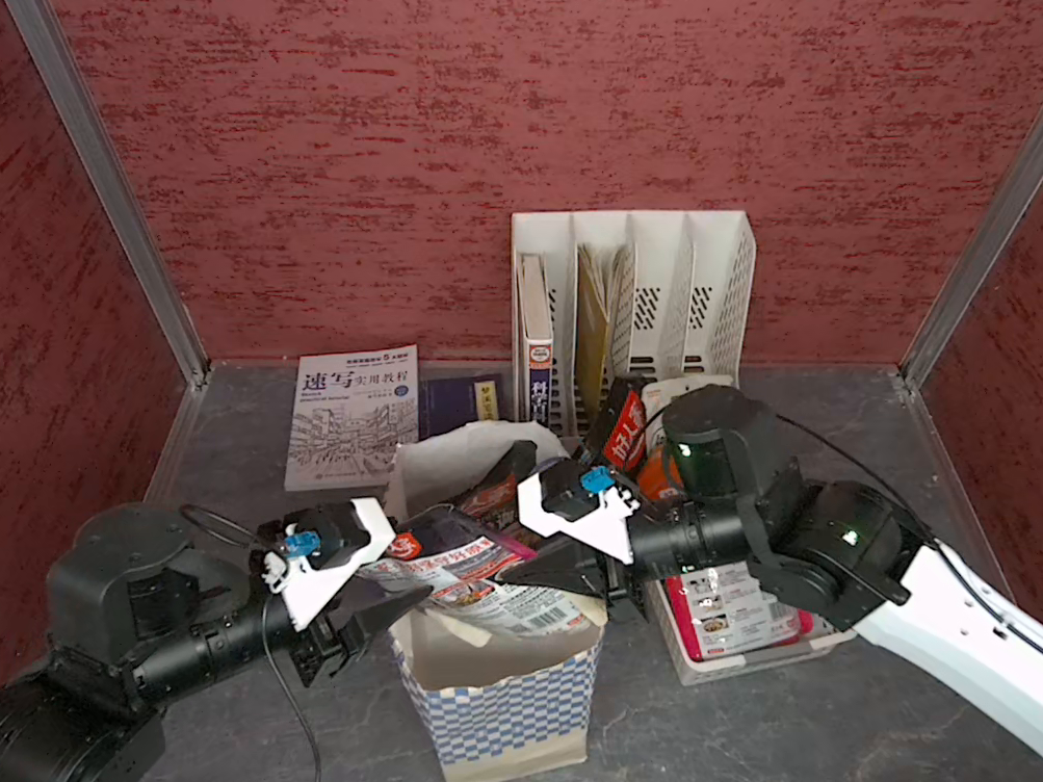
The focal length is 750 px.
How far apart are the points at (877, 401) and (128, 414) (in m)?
1.13
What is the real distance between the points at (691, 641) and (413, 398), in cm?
55.5
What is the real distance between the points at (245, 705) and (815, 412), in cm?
91.0
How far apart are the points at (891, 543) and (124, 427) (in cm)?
99.7
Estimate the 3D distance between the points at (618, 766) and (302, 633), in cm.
50.8
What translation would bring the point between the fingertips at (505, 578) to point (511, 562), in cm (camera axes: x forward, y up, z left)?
-1.6, 1.6, -0.4
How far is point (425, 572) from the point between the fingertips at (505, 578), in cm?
6.4
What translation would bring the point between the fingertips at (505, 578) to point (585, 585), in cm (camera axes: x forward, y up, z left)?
-3.2, 0.1, -6.0
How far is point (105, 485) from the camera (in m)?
1.02
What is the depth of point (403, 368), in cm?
120.8
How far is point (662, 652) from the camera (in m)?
0.92
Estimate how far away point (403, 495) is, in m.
0.81
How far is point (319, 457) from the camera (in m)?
1.09
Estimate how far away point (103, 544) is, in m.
0.40
